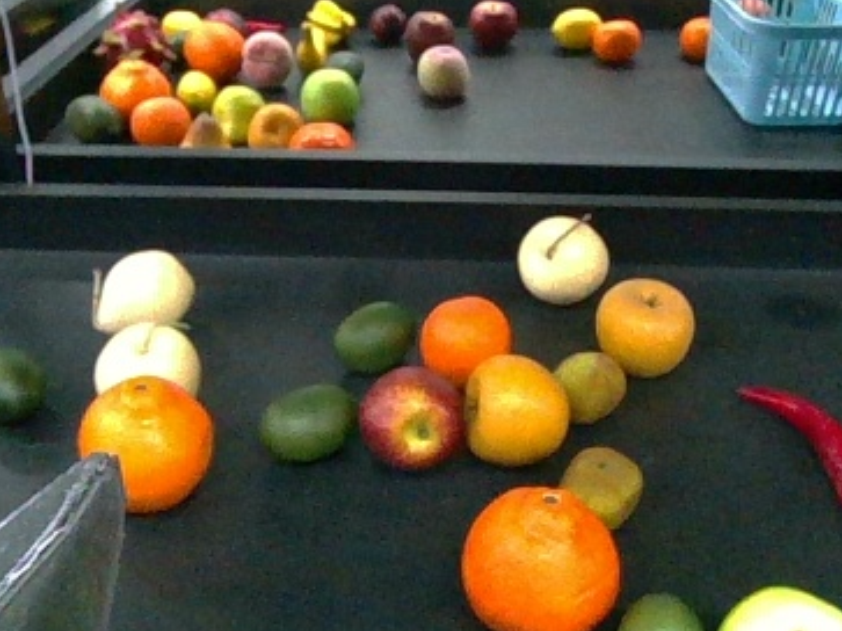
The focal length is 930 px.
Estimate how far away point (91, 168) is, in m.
1.058
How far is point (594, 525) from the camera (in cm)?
57.0
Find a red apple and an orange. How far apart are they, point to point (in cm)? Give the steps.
Red apple: at (409, 416), depth ≈ 68.1 cm
Orange: at (539, 567), depth ≈ 54.5 cm
Gap in the image plane ≈ 10.5 cm
Depth gap = 68.1 - 54.5 = 13.6 cm
Straight-line distance = sqrt(gap in the image plane^2 + depth gap^2) = sqrt(10.5^2 + 13.6^2) = 17.2 cm
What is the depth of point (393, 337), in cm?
80.2
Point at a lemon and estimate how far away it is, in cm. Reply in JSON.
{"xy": [574, 26], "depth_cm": 158.3}
